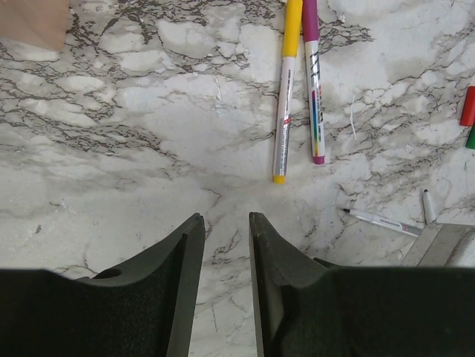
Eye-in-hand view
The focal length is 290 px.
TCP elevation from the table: 8.2cm
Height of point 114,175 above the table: 0.0cm
